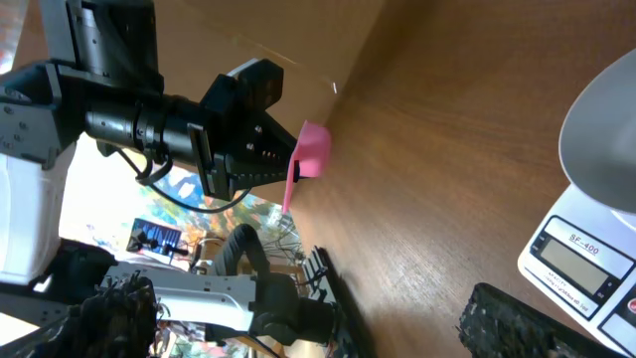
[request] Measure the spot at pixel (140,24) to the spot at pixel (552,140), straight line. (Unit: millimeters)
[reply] About 392 mm
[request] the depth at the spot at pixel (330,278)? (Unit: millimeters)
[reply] About 632 mm
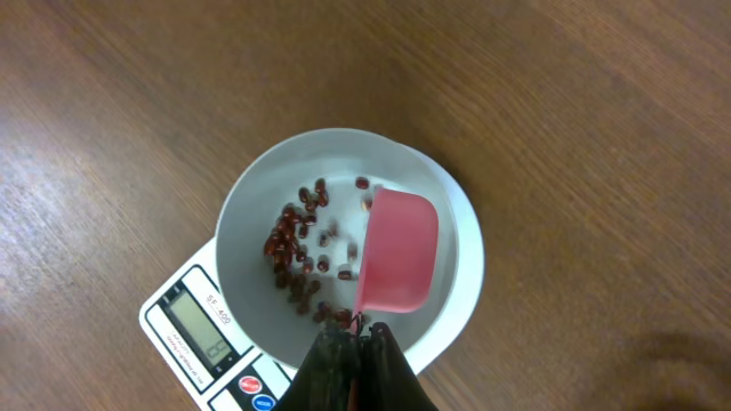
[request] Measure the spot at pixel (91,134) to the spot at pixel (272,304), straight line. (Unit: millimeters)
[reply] About 219 mm
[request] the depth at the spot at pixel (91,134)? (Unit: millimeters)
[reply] About 293 mm
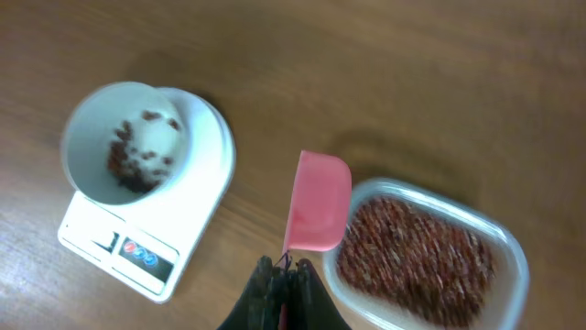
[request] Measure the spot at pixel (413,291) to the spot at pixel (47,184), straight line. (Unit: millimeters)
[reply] About 442 mm
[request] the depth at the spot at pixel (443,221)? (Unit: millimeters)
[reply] About 275 mm
